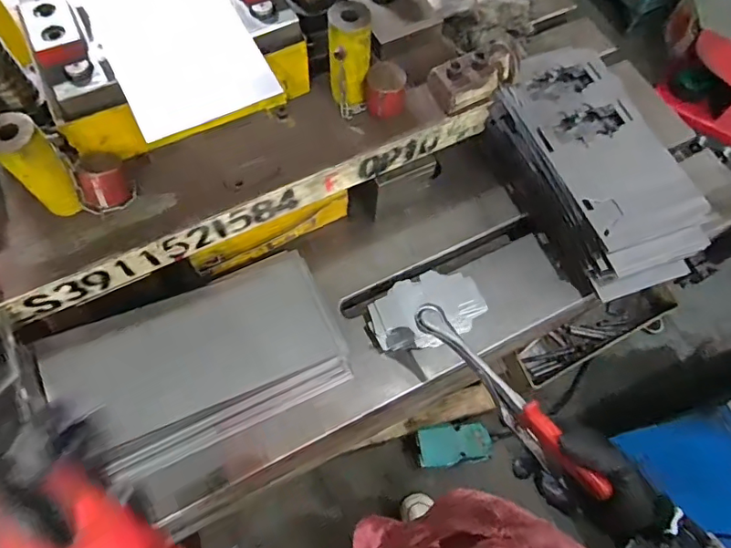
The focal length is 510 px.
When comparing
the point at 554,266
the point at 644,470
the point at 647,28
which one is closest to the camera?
the point at 554,266

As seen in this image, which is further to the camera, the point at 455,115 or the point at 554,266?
the point at 554,266

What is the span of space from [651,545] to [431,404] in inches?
39.26

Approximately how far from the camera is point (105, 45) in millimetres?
458

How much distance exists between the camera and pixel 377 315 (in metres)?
0.567

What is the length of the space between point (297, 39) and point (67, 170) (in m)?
0.236

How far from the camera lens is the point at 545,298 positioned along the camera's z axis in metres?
0.609

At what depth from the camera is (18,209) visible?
1.589ft

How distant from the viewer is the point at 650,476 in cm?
117.0

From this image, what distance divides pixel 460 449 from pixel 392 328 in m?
0.875

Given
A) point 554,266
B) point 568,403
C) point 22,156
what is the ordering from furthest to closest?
point 568,403
point 554,266
point 22,156

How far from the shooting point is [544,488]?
0.436m

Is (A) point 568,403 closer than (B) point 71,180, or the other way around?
(B) point 71,180

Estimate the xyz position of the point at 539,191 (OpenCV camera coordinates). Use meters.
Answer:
(0.218, -0.103, 0.636)

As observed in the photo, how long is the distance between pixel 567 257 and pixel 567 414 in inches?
39.65

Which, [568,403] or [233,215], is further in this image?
[568,403]

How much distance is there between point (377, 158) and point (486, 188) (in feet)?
0.667

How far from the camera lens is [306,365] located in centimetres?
54.1

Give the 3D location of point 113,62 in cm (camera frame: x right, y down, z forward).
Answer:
(-22.0, -18.4, 45.1)

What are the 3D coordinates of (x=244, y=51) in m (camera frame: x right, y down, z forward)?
(-0.108, -0.199, 0.461)

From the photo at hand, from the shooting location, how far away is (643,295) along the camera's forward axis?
2.920 feet

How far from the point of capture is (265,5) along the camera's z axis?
0.480 m

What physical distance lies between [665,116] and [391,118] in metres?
0.470
